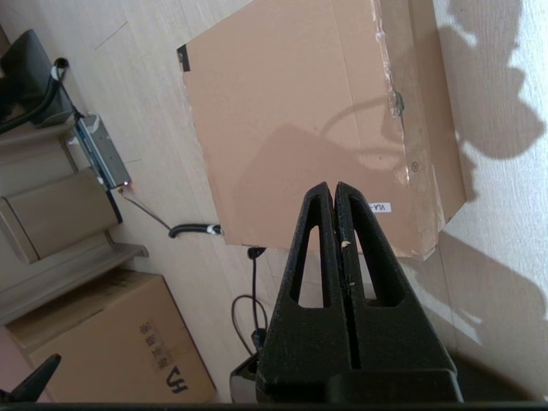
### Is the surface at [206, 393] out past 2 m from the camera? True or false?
false

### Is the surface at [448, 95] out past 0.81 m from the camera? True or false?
false

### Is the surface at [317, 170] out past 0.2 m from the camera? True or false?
true

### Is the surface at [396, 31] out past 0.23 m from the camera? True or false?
true

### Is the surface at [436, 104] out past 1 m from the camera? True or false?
false

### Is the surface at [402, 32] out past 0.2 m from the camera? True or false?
true

